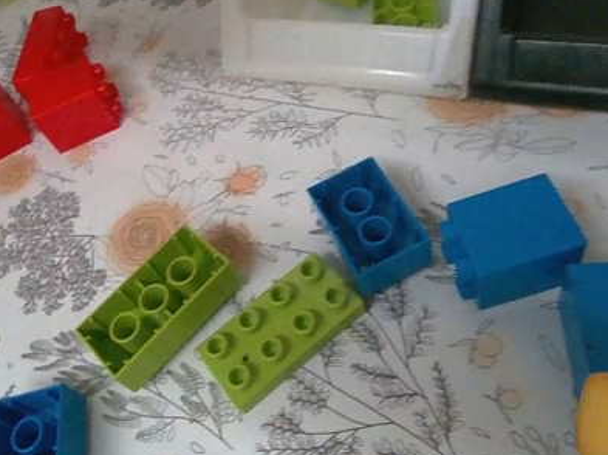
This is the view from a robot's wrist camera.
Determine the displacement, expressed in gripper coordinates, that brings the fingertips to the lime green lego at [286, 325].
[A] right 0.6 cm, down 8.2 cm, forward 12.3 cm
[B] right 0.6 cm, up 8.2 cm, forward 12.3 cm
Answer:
[A] right 0.6 cm, down 8.2 cm, forward 12.3 cm
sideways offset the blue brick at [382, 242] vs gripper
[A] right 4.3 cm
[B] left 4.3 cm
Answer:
[A] right 4.3 cm
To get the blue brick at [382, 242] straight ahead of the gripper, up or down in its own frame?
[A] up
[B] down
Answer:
[B] down
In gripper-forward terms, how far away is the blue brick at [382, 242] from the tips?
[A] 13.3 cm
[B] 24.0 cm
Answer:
[A] 13.3 cm
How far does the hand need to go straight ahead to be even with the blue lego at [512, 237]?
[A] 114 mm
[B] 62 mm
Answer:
[A] 114 mm
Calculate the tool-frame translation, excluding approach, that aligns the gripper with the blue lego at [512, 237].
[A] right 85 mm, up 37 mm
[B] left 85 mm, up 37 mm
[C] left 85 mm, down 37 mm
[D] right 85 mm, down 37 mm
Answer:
[D] right 85 mm, down 37 mm
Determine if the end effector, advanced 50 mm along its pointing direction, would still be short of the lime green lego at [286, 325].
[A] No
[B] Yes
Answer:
[B] Yes
